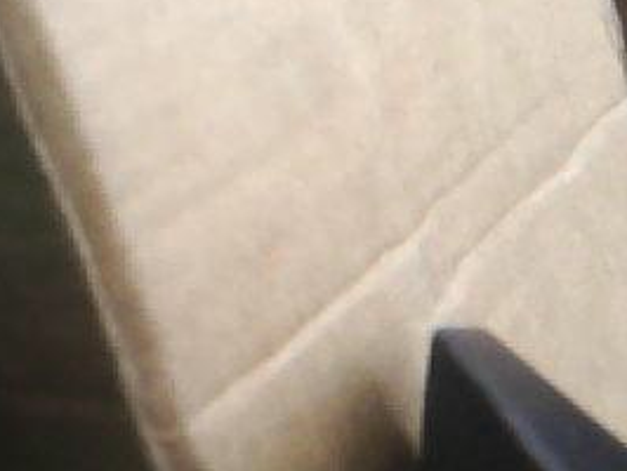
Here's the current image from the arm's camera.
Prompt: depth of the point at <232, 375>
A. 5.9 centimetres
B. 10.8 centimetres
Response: B.

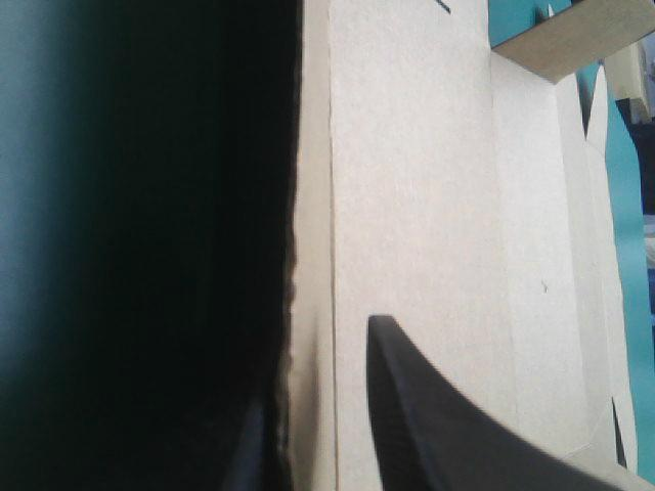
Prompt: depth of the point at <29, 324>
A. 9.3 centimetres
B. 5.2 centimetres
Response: A.

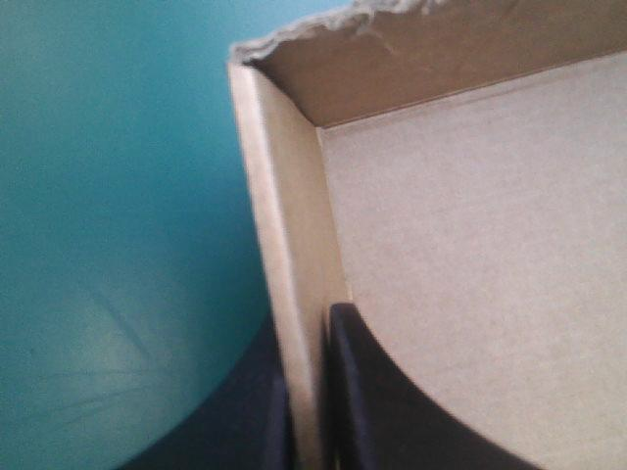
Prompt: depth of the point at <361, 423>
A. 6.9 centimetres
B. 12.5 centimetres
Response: A.

